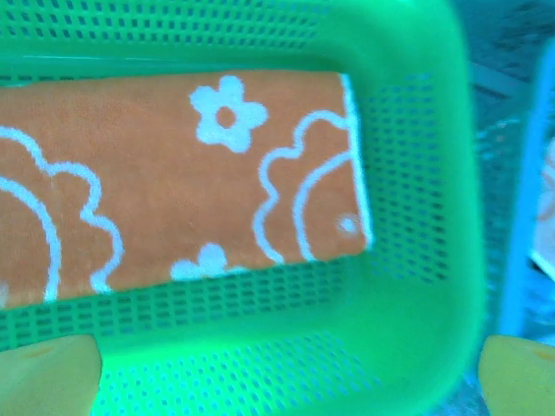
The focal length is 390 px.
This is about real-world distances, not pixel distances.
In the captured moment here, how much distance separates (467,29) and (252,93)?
20.8 centimetres

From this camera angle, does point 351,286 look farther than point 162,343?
Yes

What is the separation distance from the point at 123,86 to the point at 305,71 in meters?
0.120

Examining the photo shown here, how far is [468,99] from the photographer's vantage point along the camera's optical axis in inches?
8.78

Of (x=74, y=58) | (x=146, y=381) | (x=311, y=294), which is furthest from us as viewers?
(x=311, y=294)

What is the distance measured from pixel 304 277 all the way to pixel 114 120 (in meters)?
0.168

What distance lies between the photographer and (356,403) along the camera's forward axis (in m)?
0.202

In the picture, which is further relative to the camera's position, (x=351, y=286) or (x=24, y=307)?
(x=351, y=286)

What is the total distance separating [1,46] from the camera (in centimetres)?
23.0

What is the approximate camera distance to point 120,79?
24.0 cm

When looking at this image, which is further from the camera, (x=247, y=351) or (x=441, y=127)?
(x=247, y=351)

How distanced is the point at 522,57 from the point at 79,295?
0.408m

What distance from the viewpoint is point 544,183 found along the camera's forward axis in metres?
0.303

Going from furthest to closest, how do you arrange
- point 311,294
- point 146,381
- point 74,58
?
1. point 311,294
2. point 74,58
3. point 146,381

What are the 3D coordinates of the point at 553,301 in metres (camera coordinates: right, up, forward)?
(0.224, -0.076, 0.306)

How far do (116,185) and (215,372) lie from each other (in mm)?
128

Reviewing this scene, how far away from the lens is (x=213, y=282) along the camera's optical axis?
10.56 inches

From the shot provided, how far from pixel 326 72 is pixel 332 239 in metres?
0.117

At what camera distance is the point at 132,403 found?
20.5 centimetres

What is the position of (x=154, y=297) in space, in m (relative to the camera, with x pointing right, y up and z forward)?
(-0.081, -0.060, 0.256)

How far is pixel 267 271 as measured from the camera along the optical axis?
28.0 centimetres

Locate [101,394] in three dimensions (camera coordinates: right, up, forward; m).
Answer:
(-0.097, -0.103, 0.212)

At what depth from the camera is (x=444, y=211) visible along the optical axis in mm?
229
